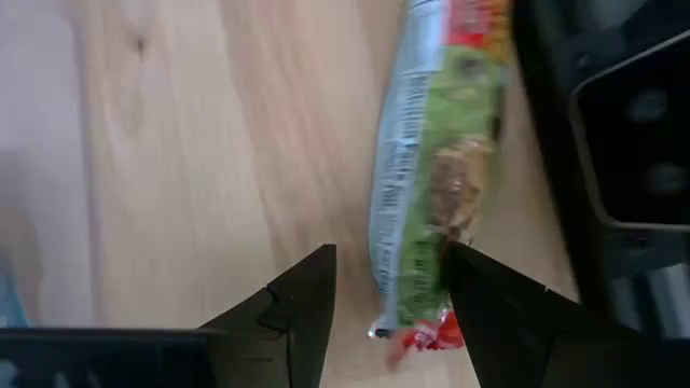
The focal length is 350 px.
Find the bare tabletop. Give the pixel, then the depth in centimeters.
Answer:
[184,140], 11.8 centimeters

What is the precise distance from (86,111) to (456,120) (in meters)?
0.12

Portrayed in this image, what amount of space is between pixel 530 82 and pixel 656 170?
0.05 meters

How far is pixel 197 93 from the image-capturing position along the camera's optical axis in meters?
0.12

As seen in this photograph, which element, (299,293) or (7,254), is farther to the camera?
(7,254)

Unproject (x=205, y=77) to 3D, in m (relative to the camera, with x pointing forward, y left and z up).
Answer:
(0.119, 0.049, 0.042)

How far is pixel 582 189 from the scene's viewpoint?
0.11 meters

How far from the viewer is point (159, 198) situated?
0.385ft

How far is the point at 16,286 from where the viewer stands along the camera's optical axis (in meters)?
0.12

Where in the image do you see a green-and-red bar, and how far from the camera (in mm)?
(438, 171), 98 mm

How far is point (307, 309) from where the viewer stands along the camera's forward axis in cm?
6.9

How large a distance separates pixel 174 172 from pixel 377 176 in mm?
69

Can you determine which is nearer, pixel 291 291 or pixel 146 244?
pixel 291 291

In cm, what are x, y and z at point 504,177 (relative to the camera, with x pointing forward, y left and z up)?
(11.8, -5.3, 0.7)

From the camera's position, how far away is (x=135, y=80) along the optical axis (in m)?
0.12

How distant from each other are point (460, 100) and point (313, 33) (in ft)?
0.19

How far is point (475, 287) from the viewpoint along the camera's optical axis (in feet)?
0.27

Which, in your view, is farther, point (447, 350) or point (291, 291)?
point (447, 350)

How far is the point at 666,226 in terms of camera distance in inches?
3.39
